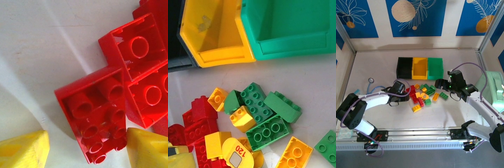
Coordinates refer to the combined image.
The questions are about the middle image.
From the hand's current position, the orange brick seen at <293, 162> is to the right.
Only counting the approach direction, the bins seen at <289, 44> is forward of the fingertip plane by 169 millimetres.
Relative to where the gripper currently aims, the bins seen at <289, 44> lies 27 millimetres to the right and 40 millimetres up.
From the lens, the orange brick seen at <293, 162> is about 223 millimetres away.
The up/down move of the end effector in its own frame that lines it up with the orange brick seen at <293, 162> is 101 millimetres down.
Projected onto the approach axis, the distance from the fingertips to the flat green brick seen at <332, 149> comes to 87 millimetres.
